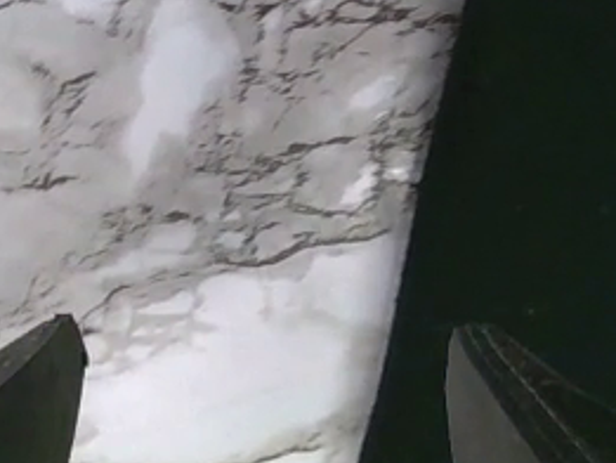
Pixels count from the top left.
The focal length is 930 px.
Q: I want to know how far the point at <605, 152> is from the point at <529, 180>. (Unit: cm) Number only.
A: 1.6
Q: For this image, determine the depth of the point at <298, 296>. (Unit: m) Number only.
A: 0.211
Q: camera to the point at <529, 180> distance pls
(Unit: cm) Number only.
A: 19.1
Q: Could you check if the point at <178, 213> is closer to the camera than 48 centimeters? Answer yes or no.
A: yes
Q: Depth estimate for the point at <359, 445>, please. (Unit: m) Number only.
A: 0.234
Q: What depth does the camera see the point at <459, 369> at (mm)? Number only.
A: 143
